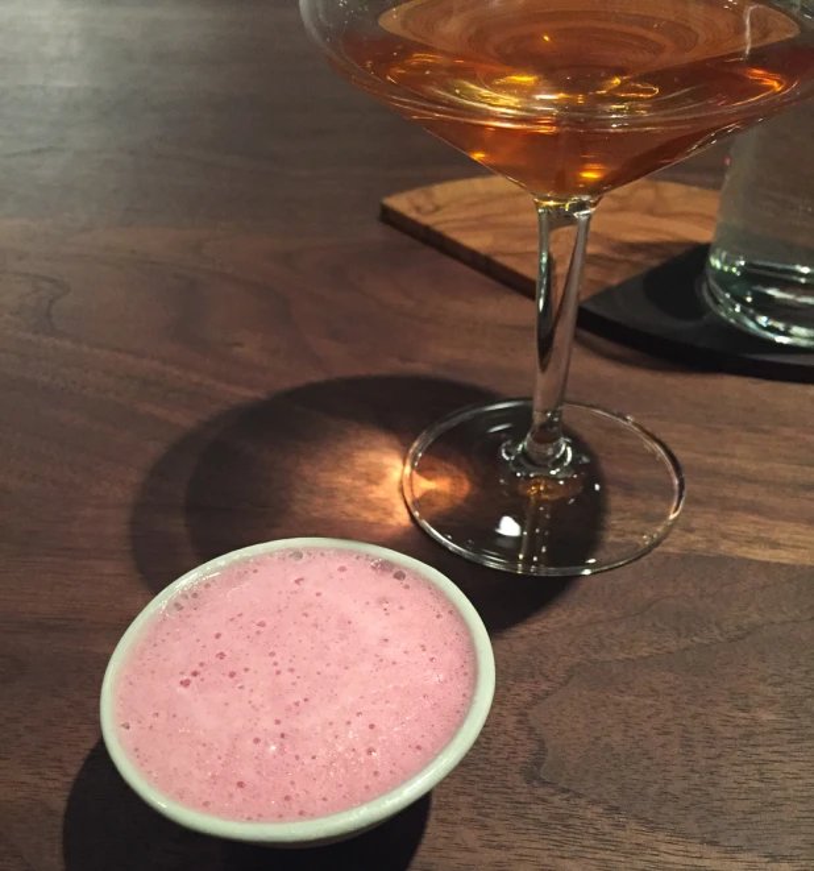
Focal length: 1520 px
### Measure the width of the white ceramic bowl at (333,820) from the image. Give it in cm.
7.3 centimetres

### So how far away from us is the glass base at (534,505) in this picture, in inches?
15.2 inches

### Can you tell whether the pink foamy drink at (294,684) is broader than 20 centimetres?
No

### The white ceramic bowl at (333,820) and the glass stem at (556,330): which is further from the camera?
The glass stem

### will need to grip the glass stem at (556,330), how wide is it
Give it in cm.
0.9 centimetres

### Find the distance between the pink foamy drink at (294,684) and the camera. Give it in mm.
306 millimetres

